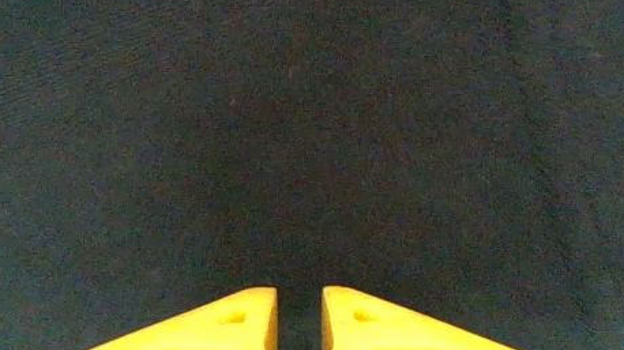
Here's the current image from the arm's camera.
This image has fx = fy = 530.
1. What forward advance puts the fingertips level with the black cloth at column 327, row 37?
1.9 centimetres
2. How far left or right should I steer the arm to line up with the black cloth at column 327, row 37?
right by 0.5 centimetres
